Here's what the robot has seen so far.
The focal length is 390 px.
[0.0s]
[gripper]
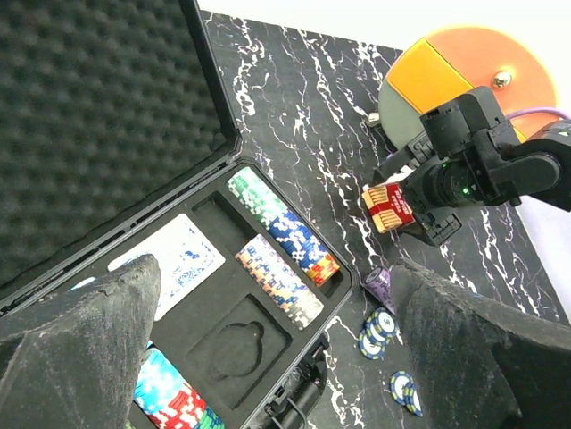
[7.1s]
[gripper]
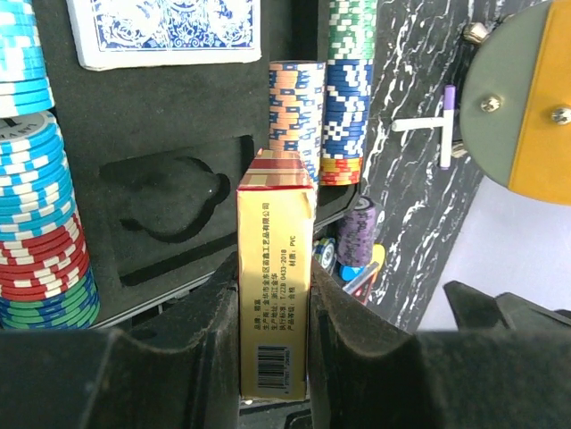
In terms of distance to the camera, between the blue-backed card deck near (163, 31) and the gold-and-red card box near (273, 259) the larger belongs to the blue-backed card deck.
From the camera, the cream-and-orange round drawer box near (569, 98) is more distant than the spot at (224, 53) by 232 mm.
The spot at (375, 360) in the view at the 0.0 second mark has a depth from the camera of 488 mm.
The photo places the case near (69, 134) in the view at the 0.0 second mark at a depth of 337 mm.
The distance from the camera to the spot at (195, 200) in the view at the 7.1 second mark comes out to 239 mm.
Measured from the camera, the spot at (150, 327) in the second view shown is 78 mm away.
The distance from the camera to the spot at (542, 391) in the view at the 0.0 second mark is 64 mm.
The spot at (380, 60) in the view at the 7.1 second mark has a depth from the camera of 385 mm.
